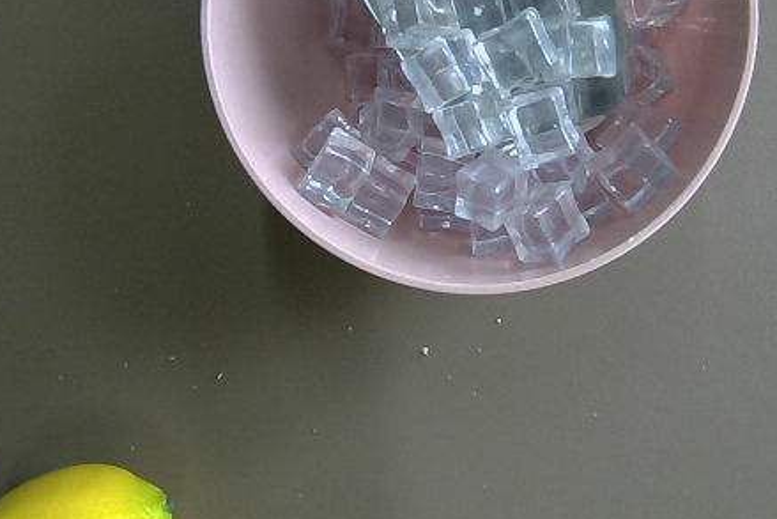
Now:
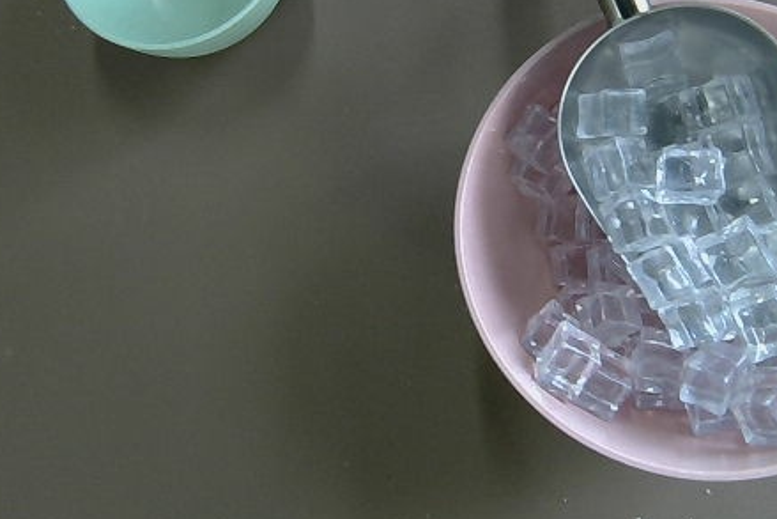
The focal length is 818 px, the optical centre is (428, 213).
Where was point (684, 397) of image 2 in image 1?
[459, 212]
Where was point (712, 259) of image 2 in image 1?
[492, 57]
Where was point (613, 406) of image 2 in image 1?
[388, 222]
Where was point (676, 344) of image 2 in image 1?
[451, 153]
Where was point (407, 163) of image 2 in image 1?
out of view
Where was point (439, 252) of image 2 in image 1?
hidden
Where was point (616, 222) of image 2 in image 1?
[393, 13]
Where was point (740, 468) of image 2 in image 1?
[507, 282]
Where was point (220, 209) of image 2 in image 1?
out of view
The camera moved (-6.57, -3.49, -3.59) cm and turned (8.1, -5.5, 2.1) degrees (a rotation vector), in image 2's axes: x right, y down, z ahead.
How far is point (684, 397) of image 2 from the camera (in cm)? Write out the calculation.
In image 1: (459, 212)
Lens distortion: small
Without the rotation = (459, 212) rotated by (-8.1, 5.5, -2.1) degrees = (541, 326)
Disparity in x = 541 - 684 = -143 px
Pixels from centre = 541 - 428 = 113 px
Depth = (focal length × move right - pixels from centre × move ahead) / disparity = (818 × (-6.57) - 113 × (-3.59)) / (-143) = (-5374.26 - (-405.67)) / (-143) = -4968.59 / (-143) = 34.7 cm
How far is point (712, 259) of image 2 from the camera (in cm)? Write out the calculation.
In image 1: (492, 57)
Lens distortion: small
Without the rotation = (492, 57) rotated by (-8.1, 5.5, -2.1) degrees = (567, 170)
Disparity in x = 567 - 712 = -145 px
Pixels from centre = 567 - 428 = 139 px
Depth = (focal length × move right - pixels from centre × move ahead) / disparity = (818 × (-6.57) - 139 × (-3.59)) / (-145) = (-5374.26 - (-499.01)) / (-145) = -4875.25 / (-145) = 33.6 cm
